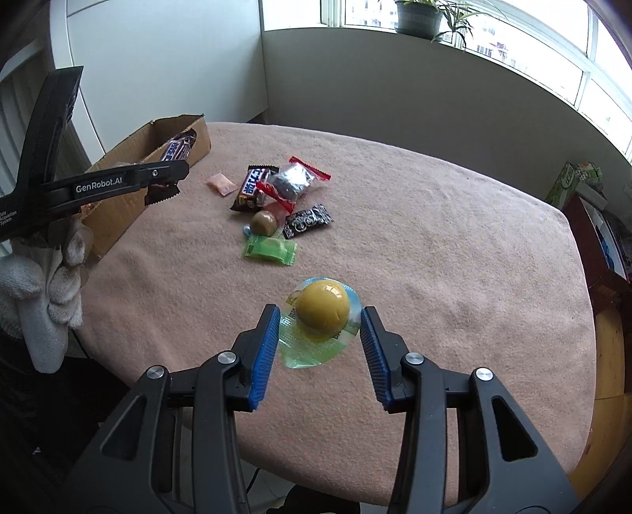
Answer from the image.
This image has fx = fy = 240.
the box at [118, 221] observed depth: 23 cm
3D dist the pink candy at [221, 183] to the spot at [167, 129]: 22 cm
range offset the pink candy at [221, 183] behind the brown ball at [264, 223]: 6 cm
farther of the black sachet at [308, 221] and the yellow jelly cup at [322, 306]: the black sachet
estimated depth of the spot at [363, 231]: 24 cm
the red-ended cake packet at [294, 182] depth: 24 cm
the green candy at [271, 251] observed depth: 21 cm
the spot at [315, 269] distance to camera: 21 cm
